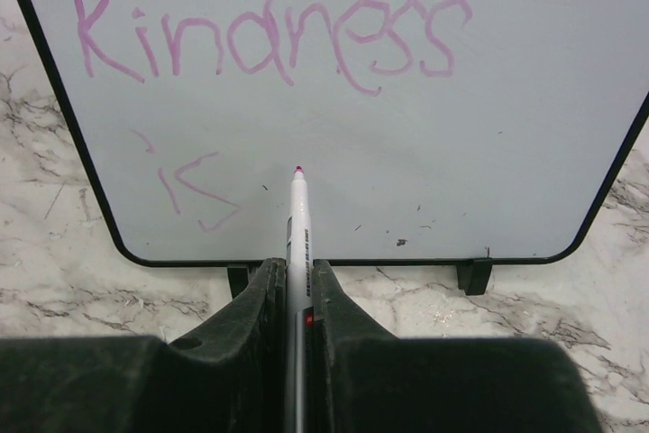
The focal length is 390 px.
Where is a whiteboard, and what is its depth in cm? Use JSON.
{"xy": [454, 110], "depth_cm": 19.9}
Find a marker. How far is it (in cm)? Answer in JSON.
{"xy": [297, 225], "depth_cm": 15.5}
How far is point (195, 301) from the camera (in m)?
0.275
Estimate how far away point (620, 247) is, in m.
0.296
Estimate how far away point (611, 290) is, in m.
0.286
